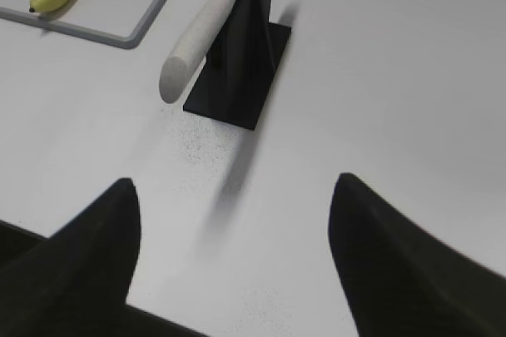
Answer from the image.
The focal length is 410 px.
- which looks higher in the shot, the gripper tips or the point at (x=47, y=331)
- The gripper tips.
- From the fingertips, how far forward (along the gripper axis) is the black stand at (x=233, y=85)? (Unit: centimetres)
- 27.4 centimeters.
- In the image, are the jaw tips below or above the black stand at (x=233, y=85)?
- Below.
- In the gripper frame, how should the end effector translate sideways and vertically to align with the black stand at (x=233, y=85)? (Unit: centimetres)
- Right 0.1 centimeters / down 5.5 centimeters.
